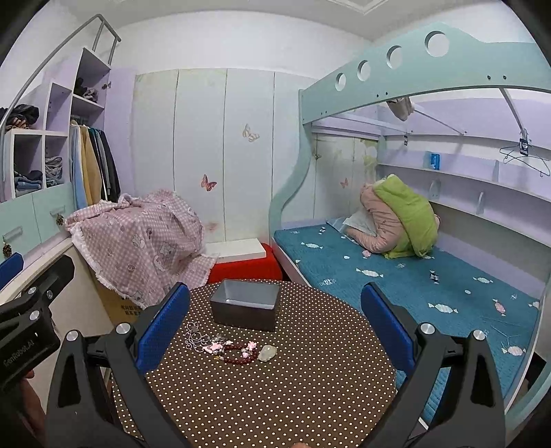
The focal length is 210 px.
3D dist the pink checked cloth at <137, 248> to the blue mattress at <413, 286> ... 1.430 m
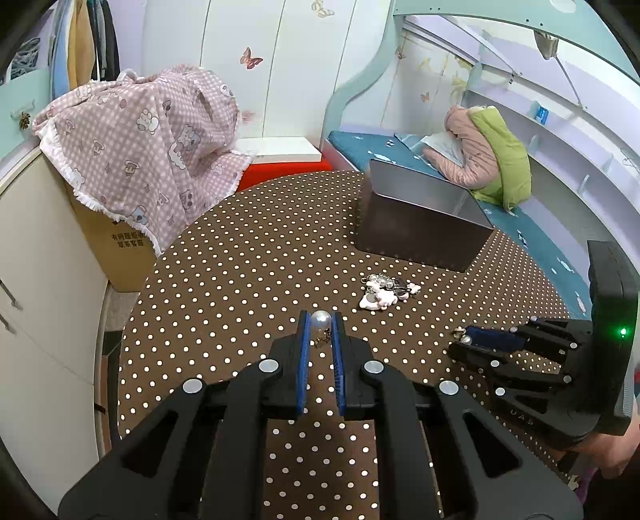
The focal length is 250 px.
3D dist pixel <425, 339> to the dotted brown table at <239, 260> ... 0.181 m
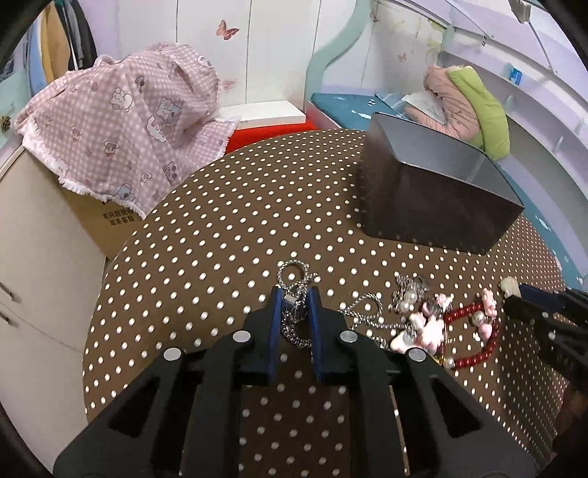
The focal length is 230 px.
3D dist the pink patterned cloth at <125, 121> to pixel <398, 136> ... 0.628 m
